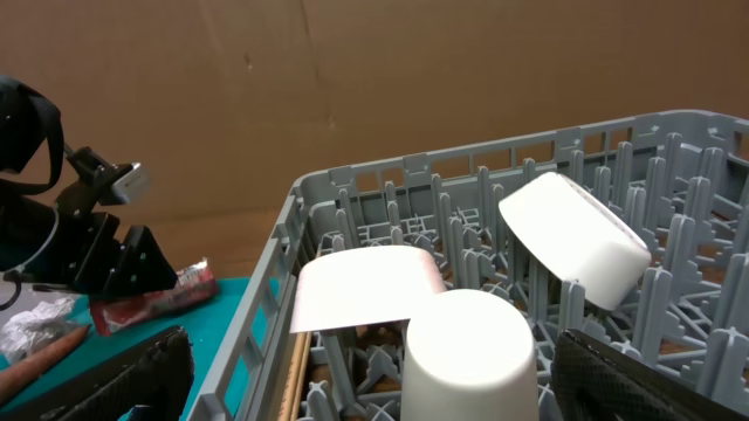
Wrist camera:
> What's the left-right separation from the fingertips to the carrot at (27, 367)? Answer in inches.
Estimate: 13.0 inches to the left.
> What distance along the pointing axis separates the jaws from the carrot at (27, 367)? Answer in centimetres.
I'd say 19.1 centimetres.
